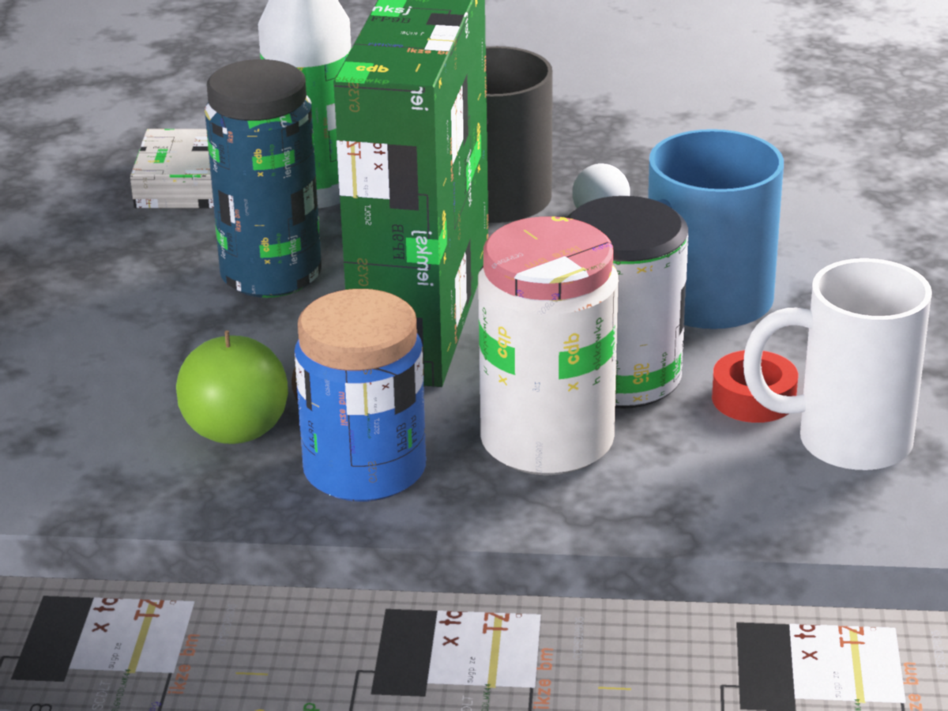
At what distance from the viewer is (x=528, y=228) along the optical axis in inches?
46.76

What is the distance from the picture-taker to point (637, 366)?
4.102 feet

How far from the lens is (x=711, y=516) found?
3.871ft

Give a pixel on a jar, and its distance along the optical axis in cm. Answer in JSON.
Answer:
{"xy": [263, 177], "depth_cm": 133.0}

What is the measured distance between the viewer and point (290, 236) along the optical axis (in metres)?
1.36

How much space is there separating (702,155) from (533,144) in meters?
0.13

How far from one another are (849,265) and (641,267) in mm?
120

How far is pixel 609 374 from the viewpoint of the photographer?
47.04 inches

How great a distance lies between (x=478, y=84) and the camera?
4.355 ft

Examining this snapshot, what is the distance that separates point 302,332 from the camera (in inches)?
45.43

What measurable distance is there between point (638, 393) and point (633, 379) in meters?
0.01

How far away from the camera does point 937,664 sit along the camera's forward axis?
7.547ft

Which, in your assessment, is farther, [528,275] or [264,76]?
[264,76]

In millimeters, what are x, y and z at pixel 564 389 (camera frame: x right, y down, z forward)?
(51, 19, 1177)

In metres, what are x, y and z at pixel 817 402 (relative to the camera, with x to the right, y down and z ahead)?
(0.197, 0.027, 1.208)

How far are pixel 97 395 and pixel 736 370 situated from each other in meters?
0.39

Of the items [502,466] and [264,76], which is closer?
[502,466]

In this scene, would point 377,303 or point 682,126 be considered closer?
point 377,303
